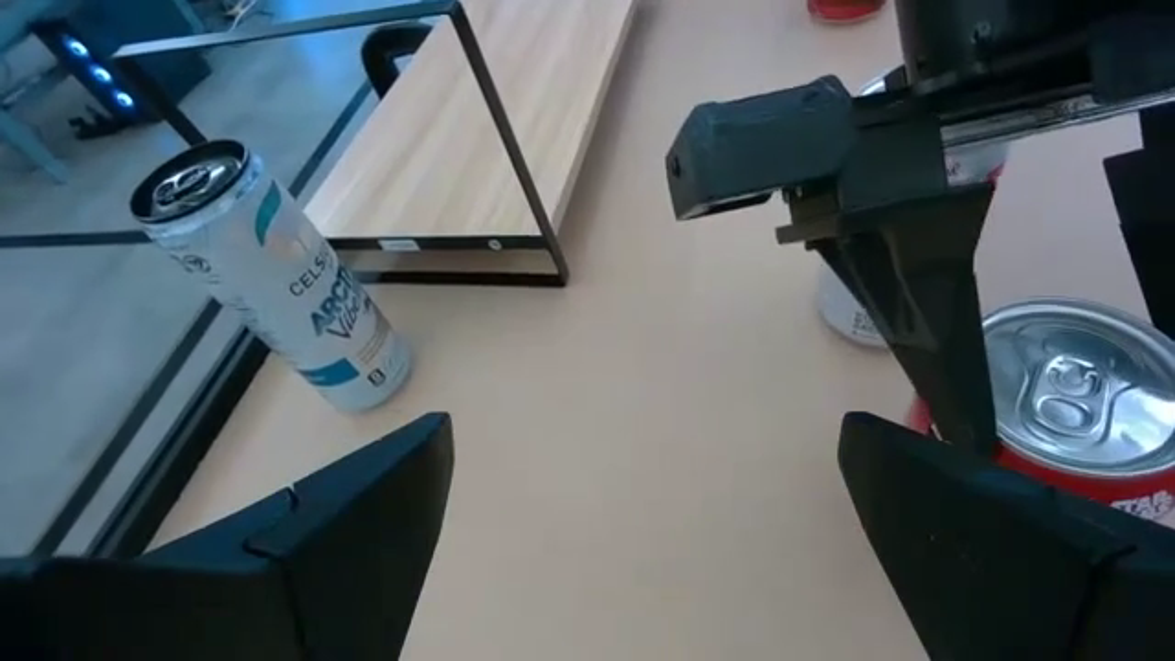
Judging by the image, how wide do you think the white can at x=223, y=217 is? Give it in cm.
5.2
Guess how far the red can at x=1078, y=358 is from the lens. Give it in cm.
15.6
Depth to the white can at x=223, y=217, please. Give it in cm.
24.8
What's the distance between the red can at x=1078, y=358 and the white can at x=223, y=217? Give it in cm.
30.4
